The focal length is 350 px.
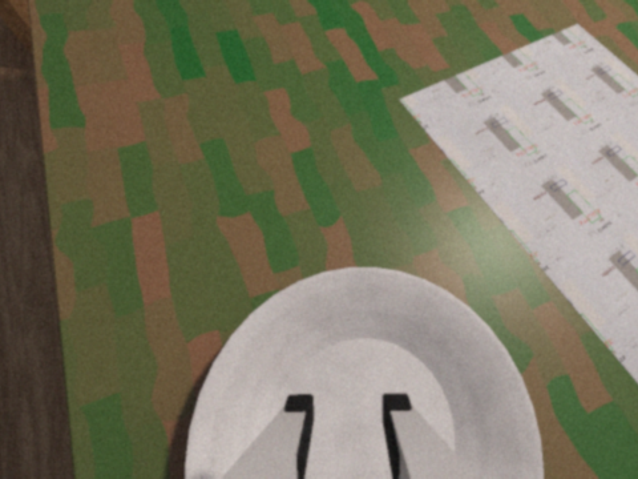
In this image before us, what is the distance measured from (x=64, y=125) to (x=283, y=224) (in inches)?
6.29

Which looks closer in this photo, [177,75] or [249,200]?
[249,200]

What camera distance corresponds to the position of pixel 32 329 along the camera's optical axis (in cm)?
91.0

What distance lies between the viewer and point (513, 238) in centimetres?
21.8

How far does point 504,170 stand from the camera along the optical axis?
0.239 metres

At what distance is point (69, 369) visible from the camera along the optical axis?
0.612 feet

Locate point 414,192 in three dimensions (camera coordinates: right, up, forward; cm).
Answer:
(6.5, 3.2, 23.1)

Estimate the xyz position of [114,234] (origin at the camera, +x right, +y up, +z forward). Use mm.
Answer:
(-117, 3, 216)

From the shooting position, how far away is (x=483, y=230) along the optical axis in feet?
0.722

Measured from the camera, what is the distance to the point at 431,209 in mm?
226

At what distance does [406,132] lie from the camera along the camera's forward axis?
251 millimetres

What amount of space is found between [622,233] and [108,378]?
1.054 ft

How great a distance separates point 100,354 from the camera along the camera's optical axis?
7.45 inches

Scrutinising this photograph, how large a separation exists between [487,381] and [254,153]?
0.639 feet

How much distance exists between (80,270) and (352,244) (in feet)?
0.500

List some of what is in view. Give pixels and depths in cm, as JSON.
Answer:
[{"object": "plate", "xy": [350, 370], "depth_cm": 18.2}]
